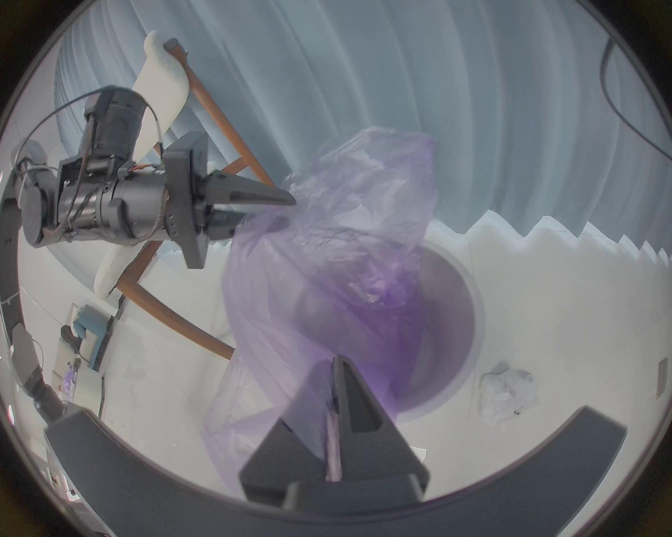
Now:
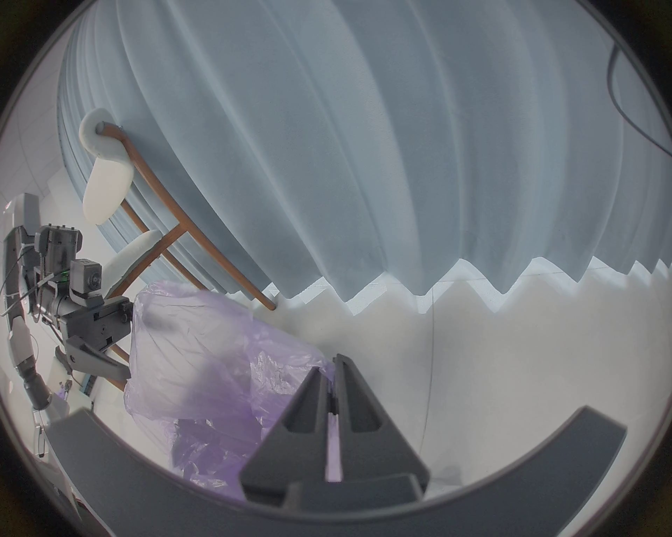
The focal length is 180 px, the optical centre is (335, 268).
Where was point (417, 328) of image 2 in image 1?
[460, 259]
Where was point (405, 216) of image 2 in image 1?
[463, 166]
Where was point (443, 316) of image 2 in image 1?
[480, 251]
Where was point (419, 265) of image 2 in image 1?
[466, 207]
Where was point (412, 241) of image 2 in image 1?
[465, 186]
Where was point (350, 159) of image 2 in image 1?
[424, 117]
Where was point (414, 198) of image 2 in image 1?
[474, 152]
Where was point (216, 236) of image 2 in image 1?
[272, 176]
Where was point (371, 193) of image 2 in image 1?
[435, 146]
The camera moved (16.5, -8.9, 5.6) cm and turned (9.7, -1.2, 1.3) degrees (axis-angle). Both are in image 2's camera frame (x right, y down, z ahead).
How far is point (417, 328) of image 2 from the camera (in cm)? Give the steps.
In image 1: (460, 259)
Lens distortion: too large to triangulate
Estimated depth ≈ 35.6 cm
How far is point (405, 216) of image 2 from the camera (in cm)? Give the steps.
In image 1: (463, 166)
Lens distortion: too large to triangulate
Estimated depth ≈ 27.8 cm
